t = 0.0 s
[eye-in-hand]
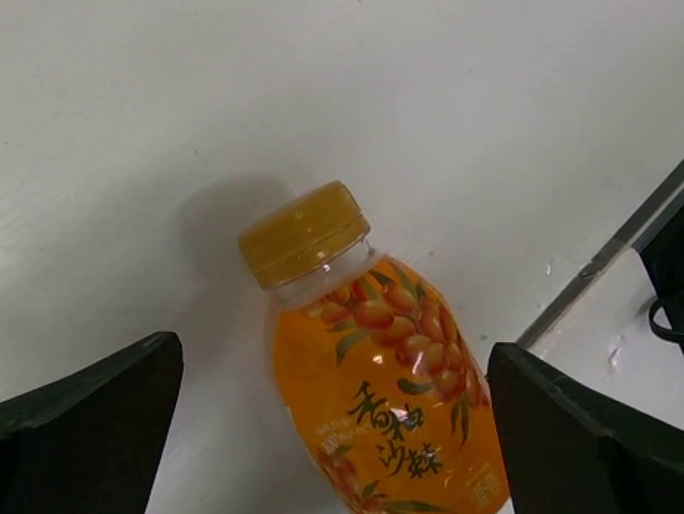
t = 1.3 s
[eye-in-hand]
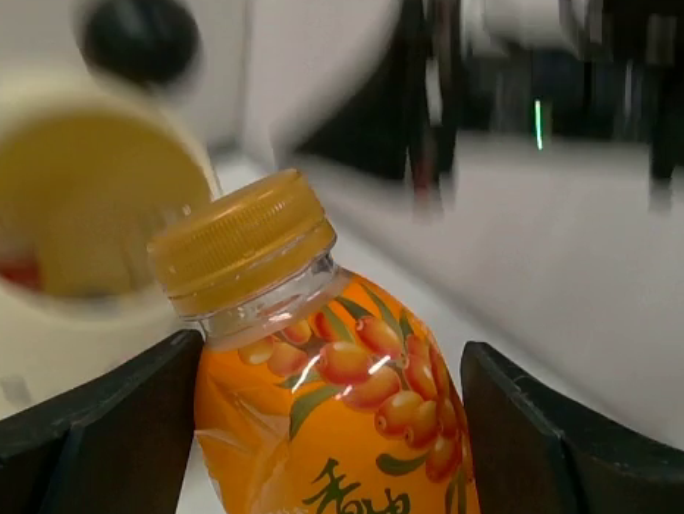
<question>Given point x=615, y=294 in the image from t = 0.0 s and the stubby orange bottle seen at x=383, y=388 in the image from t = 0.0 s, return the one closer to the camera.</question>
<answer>The stubby orange bottle seen at x=383, y=388 in the image from t = 0.0 s is nearer the lens.</answer>
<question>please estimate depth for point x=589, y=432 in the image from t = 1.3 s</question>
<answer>It's roughly 98 mm from the lens.</answer>
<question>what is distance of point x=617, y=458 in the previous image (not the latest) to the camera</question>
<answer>Its depth is about 76 mm.</answer>
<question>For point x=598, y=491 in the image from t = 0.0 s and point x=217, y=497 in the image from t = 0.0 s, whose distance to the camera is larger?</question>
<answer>The more distant is point x=217, y=497 in the image from t = 0.0 s.</answer>
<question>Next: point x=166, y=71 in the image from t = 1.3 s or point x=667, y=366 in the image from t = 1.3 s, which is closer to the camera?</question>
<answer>Point x=166, y=71 in the image from t = 1.3 s is the nearer one.</answer>
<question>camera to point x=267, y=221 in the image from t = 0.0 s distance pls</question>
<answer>The camera is 175 mm from point x=267, y=221 in the image from t = 0.0 s.</answer>
